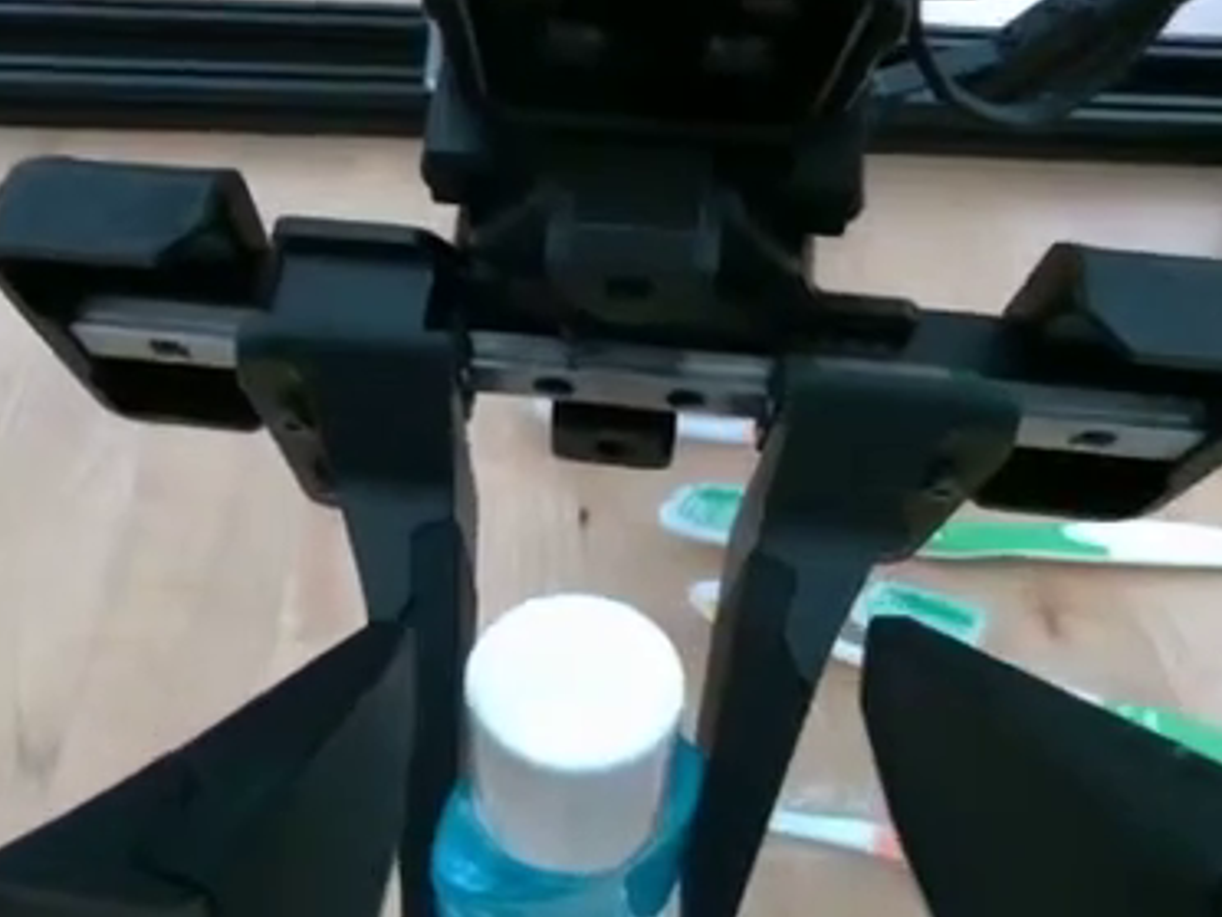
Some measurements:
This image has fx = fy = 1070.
The estimated width of the round white cap at (573, 665) is 2.0 cm.
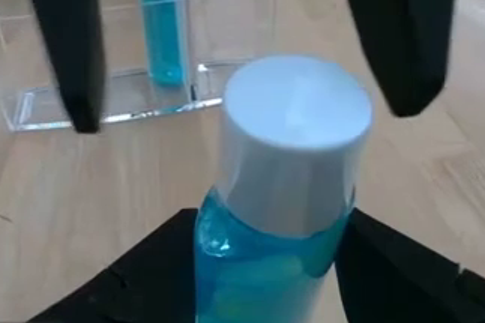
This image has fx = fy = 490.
The estimated width of the white cap at (298, 108) is 2.0 cm.
